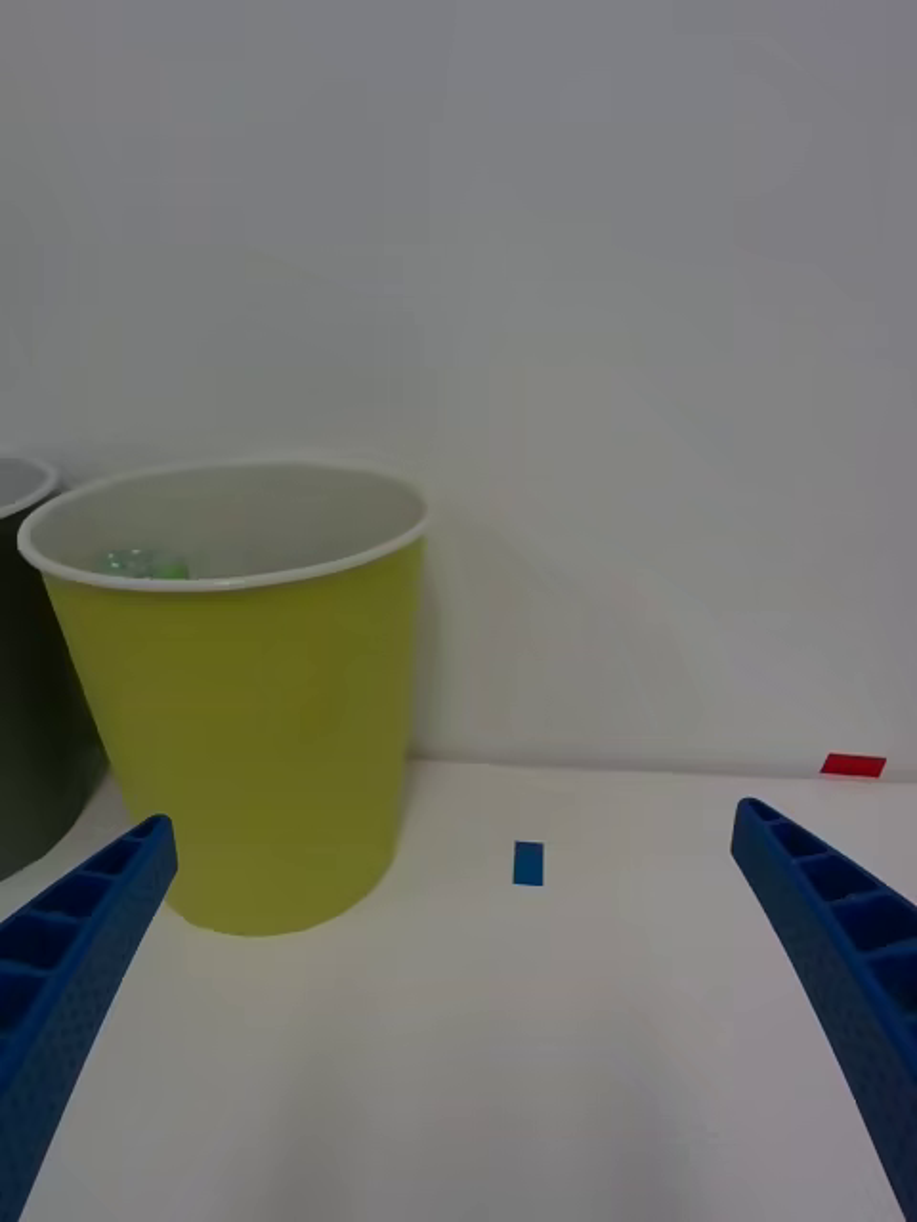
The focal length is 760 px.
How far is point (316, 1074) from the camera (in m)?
0.35
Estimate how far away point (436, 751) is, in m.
0.58
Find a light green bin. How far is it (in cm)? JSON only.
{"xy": [251, 747], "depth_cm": 35.5}
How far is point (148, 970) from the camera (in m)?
0.40
